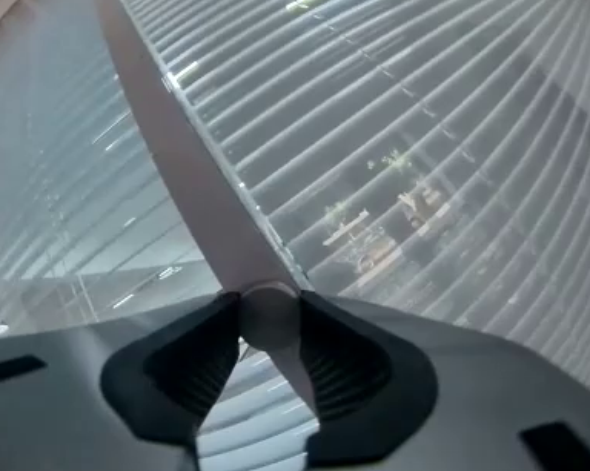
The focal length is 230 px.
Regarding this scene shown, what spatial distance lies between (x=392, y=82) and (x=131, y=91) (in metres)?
0.190

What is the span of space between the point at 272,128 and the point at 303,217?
0.064 metres

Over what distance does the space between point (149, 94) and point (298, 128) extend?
0.345ft

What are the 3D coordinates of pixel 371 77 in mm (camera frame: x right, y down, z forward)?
(59, -112, 141)

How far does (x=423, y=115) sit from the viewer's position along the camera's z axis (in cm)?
14.0

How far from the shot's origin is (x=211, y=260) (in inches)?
4.74

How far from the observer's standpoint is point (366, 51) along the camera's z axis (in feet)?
0.467

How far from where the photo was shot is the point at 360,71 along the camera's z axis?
0.142m

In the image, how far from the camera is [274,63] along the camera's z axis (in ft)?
0.476

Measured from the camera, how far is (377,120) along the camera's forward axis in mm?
140

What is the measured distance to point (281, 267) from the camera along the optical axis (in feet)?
0.401

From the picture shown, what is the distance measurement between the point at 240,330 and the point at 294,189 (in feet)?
0.281

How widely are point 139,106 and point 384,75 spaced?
178mm

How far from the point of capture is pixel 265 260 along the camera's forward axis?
121mm

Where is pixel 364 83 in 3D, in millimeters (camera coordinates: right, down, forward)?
(53, -106, 141)

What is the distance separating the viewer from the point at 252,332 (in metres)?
0.119

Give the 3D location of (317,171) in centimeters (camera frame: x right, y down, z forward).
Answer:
(1.4, -4.0, 14.1)

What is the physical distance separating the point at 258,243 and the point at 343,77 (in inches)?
5.16
